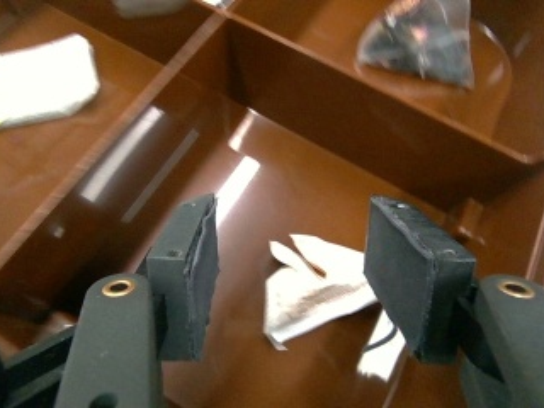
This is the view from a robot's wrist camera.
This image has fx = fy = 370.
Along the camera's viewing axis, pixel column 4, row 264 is 97 mm out.
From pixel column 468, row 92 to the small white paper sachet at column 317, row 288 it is 130 mm.
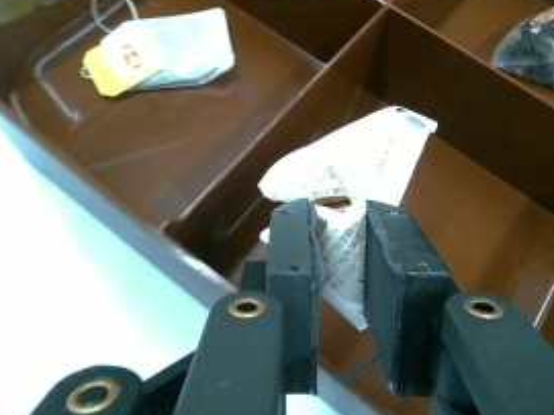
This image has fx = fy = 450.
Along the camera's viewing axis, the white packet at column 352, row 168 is 108 mm out.
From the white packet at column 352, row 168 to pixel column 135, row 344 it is 109 mm.
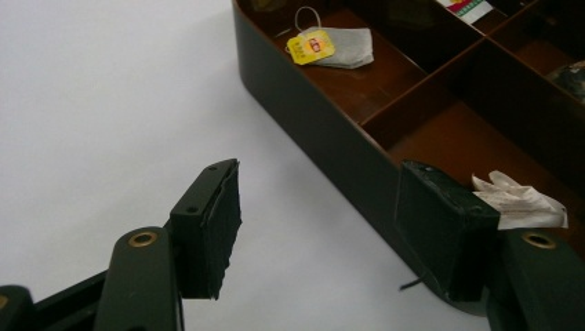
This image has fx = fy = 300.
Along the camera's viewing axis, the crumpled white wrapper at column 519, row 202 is 160 mm out.
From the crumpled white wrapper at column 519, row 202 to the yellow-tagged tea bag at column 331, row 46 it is 161 mm.
